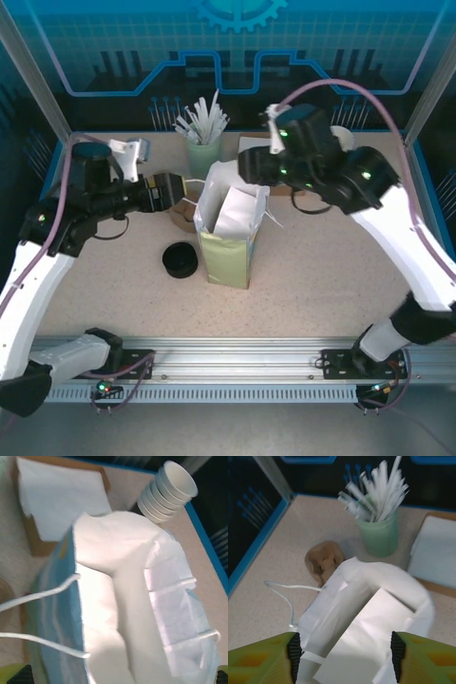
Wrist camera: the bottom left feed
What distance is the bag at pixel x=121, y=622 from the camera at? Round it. 38 cm
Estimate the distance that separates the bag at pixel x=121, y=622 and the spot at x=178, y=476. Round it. 35 cm
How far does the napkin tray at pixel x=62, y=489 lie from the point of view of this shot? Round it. 55 cm
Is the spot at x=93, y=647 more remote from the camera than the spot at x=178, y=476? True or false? False
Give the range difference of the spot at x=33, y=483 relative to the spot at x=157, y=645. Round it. 22 cm
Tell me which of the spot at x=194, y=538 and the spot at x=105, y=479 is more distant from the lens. The spot at x=194, y=538
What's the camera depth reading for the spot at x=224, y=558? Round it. 85 cm
